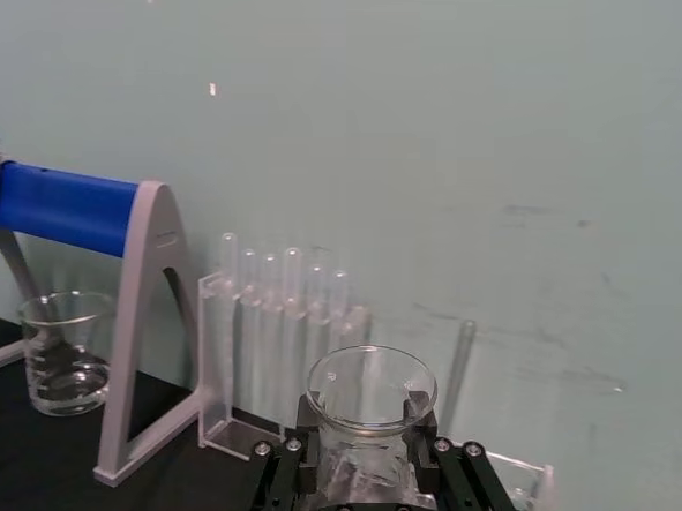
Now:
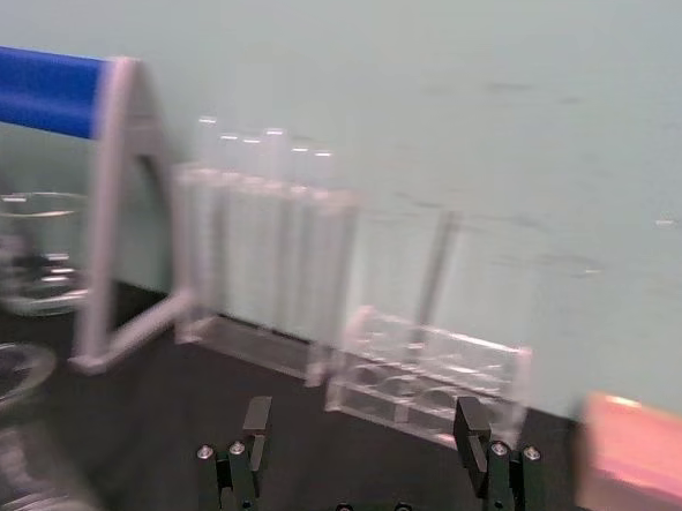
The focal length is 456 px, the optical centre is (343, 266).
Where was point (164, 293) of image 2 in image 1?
[185, 389]
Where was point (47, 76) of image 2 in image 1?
[82, 197]
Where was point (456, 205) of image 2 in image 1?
[472, 319]
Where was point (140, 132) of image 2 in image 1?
[164, 248]
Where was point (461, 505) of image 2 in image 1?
out of view
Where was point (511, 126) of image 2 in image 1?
[524, 245]
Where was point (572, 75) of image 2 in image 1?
[583, 199]
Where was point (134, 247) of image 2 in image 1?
[156, 343]
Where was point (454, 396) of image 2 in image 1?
out of view
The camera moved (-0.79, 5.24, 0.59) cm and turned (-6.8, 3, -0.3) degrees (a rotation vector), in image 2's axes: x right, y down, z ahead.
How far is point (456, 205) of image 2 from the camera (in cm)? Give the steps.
In image 1: (472, 319)
Lens distortion: small
Without the rotation = (472, 319) rotated by (6.8, -3, 0.3) degrees = (446, 265)
Parallax in y = 265 - 205 = 60 px
Pixels from centre = 265 - 266 = -1 px
Depth = (focal length * move down - pixels from centre * move ahead) / parallax = (456 * 5.24 - (-1) * 0.59) / 60 = (2389.44 - (-0.59)) / 60 = 2390.03 / 60 = 39.8 cm
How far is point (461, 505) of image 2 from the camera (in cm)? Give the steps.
In image 1: out of view, so can't triangulate
Estimated depth: about 33.4 cm
